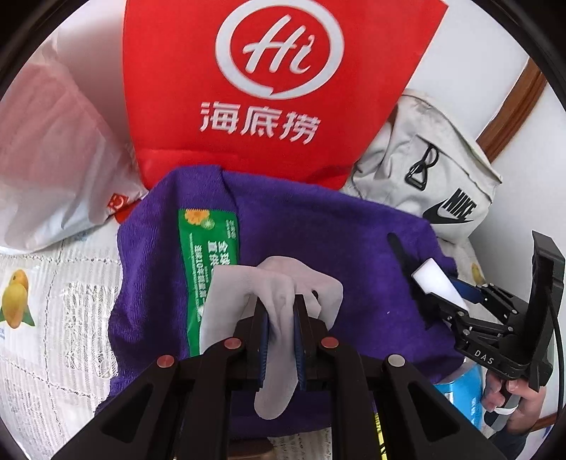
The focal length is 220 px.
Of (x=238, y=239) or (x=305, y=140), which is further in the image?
(x=238, y=239)

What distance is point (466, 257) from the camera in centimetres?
32.9

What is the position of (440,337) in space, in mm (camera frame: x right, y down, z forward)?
(201, 114, 197)

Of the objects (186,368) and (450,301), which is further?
(450,301)

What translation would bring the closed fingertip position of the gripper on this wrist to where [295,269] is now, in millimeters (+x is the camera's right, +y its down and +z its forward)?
(12, -17, 28)

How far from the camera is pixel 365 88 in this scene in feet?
0.417

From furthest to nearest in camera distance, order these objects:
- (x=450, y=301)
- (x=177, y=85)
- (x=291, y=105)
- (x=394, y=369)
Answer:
(x=450, y=301) > (x=291, y=105) > (x=177, y=85) > (x=394, y=369)

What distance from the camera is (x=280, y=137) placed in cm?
16.6

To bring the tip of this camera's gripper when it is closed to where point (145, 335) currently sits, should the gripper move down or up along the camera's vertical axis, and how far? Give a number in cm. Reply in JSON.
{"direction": "down", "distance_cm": 2.1}

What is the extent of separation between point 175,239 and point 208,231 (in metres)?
0.030

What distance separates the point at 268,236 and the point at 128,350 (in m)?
0.152

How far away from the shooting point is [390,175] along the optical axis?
0.236 meters

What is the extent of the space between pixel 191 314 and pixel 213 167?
0.125 meters

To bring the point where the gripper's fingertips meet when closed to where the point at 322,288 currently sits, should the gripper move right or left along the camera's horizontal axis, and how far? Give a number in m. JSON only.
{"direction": "right", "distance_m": 0.029}

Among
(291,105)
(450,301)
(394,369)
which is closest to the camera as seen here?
(394,369)

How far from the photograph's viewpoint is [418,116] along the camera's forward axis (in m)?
0.191

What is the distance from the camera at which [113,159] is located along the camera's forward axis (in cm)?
15.0

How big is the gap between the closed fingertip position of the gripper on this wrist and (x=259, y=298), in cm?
2.1

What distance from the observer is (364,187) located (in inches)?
10.89

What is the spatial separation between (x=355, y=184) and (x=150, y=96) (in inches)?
10.82

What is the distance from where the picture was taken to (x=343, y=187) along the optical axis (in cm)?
29.2

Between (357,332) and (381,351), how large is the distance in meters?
0.036

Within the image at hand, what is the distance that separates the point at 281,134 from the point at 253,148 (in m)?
0.027

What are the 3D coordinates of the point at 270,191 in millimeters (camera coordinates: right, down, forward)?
(-9, -51, 202)

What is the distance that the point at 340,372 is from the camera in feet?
0.200

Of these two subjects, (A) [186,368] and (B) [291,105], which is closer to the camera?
(A) [186,368]

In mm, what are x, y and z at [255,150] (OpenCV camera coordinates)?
(-21, -83, 176)
